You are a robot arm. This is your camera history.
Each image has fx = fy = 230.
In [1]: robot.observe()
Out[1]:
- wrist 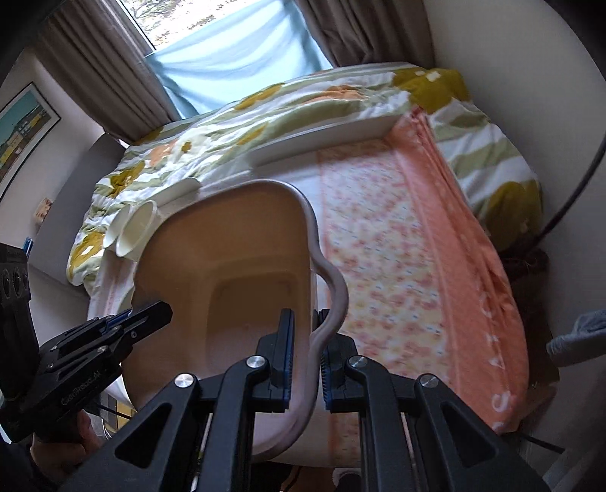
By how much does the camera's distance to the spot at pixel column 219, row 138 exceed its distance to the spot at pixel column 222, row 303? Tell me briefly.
Just about 0.663 m.
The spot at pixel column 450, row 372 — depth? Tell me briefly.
Close to 0.151 m.
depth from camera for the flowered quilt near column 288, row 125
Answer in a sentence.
I'd say 0.597 m.
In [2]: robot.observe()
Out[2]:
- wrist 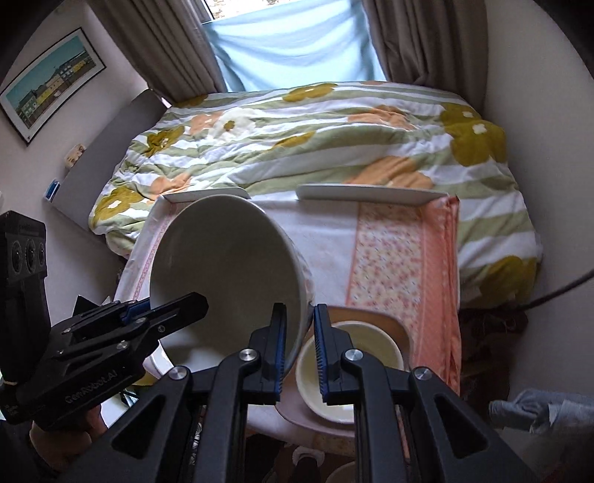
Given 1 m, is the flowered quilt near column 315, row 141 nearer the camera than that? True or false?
true
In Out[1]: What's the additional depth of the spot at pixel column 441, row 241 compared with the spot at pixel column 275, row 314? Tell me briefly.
Roughly 0.049 m.
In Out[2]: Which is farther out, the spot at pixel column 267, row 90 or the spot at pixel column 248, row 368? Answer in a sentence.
The spot at pixel column 267, row 90 is the more distant one.
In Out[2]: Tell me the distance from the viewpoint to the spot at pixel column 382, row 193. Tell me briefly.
About 0.350 m.
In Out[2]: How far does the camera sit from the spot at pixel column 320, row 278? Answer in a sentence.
I'd say 0.340 m.
